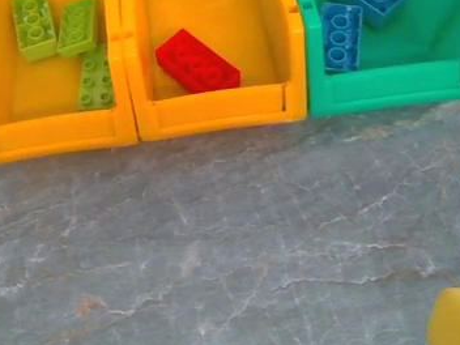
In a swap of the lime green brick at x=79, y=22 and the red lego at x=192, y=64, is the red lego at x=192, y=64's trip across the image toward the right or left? left
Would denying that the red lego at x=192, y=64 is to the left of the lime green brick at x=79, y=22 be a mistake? no
